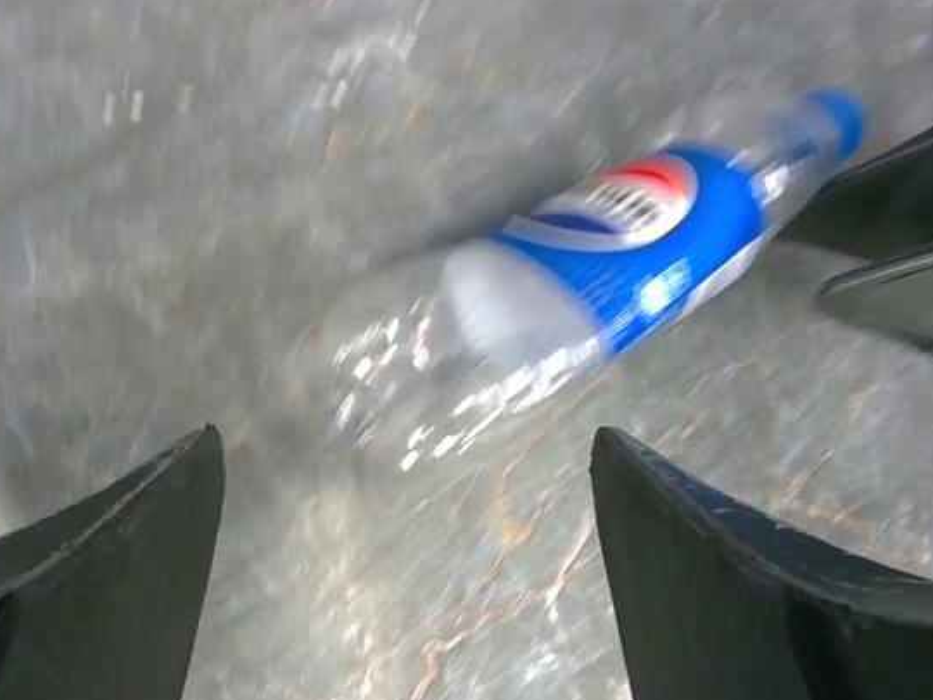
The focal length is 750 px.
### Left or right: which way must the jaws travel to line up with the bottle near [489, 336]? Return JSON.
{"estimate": "right"}

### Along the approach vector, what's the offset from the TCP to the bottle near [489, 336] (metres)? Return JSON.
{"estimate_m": 0.044}

